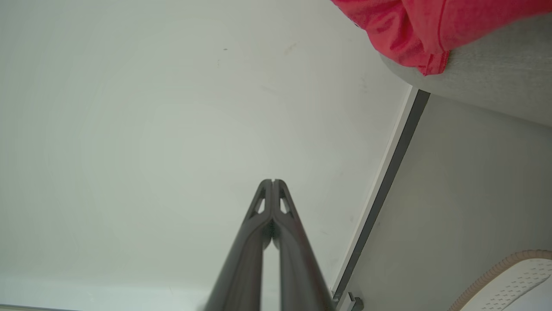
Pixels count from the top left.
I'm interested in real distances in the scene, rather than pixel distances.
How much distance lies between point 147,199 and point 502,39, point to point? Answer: About 861mm, straight-line.
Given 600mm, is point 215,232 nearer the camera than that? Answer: No
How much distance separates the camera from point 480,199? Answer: 451mm from the camera.
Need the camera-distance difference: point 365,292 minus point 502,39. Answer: 710mm.
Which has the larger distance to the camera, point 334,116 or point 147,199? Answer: Point 147,199 is farther.
